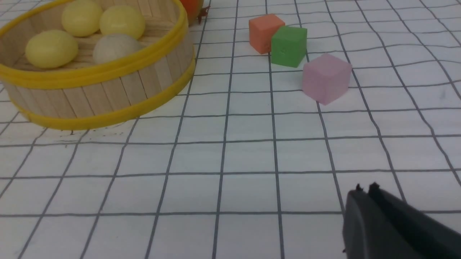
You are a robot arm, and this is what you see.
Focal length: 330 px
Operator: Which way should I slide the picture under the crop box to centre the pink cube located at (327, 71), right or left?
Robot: Left
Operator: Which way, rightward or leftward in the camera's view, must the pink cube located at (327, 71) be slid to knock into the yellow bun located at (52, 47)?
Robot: Leftward
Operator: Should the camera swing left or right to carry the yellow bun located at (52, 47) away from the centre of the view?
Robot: Right
